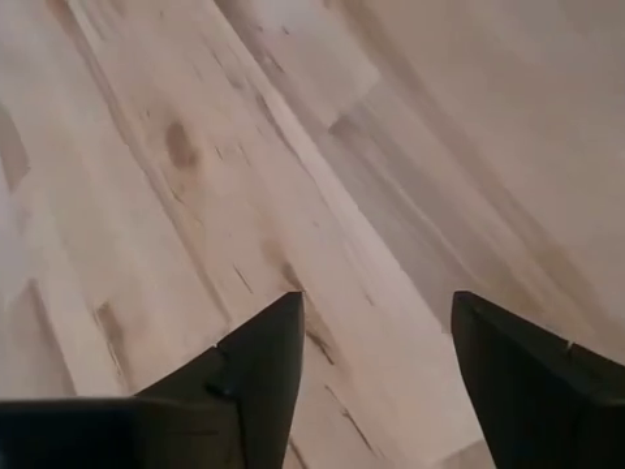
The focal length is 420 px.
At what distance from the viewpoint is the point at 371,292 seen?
178 millimetres

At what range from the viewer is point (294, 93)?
8.15 inches

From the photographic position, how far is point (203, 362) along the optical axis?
0.227 ft

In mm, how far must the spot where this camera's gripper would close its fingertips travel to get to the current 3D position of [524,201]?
79

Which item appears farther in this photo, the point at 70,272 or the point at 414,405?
the point at 70,272

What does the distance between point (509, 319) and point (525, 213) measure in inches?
3.14

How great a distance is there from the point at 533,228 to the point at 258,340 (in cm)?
11.6

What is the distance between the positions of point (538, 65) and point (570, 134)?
30 mm

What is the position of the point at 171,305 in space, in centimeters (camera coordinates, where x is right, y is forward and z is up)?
(-7.7, 23.8, -3.9)

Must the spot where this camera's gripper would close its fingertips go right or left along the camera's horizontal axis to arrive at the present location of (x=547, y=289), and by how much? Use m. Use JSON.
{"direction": "right", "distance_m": 0.065}

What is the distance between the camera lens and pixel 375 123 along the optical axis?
7.22 inches

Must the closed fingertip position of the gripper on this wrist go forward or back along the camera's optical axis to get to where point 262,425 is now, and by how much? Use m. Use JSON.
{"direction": "back", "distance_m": 0.038}

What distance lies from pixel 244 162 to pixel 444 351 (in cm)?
13.3

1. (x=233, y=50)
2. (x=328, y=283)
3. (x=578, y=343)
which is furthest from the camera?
(x=233, y=50)

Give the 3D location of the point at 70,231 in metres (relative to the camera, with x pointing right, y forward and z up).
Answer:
(-0.160, 0.291, 0.002)

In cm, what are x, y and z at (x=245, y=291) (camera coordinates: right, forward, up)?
(-3.3, 21.3, -2.8)

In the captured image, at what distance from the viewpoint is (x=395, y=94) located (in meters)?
0.180

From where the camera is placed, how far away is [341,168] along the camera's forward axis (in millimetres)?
191

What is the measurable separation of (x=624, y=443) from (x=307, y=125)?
176 millimetres

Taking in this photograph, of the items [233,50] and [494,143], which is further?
[233,50]

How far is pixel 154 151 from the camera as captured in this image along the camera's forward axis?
0.255m

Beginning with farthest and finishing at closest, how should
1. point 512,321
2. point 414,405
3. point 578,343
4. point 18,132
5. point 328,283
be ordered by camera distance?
point 18,132 → point 328,283 → point 414,405 → point 578,343 → point 512,321

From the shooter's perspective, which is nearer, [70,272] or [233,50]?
[233,50]

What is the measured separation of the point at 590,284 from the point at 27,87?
39.0 cm

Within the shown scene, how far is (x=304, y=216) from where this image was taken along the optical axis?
0.652ft

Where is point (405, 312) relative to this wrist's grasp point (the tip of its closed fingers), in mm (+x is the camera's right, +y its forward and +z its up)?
(19, 62, -13)

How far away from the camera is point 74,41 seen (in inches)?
12.11
